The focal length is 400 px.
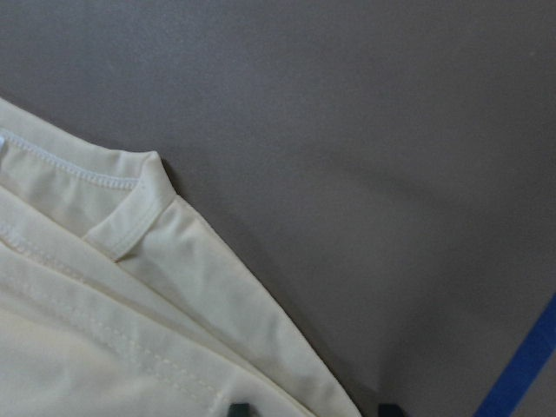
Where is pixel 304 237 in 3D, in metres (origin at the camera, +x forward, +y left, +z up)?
(0.163, -0.010, -0.012)

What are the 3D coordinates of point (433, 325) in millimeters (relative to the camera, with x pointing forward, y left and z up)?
(153, -59, -45)

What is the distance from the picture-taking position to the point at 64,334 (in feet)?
0.57

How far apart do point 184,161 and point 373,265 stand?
0.09 m

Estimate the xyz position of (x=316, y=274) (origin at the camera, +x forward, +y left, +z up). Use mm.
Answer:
(161, -15, -27)

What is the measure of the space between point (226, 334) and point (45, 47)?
15.6cm

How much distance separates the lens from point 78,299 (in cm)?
17.1

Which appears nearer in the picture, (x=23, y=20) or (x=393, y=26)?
(x=393, y=26)

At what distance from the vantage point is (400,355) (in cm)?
15.5

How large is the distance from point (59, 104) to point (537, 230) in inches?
8.18

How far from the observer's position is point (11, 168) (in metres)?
0.18

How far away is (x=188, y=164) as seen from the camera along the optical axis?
17.3 centimetres

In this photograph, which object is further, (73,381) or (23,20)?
(23,20)

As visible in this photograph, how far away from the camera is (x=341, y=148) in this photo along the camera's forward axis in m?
0.16

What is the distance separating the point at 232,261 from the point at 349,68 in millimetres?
91

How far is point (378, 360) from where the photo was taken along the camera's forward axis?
15.6cm

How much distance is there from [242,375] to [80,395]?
0.07 metres

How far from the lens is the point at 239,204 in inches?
6.62

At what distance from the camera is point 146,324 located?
16.7 centimetres

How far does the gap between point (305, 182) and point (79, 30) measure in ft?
0.42
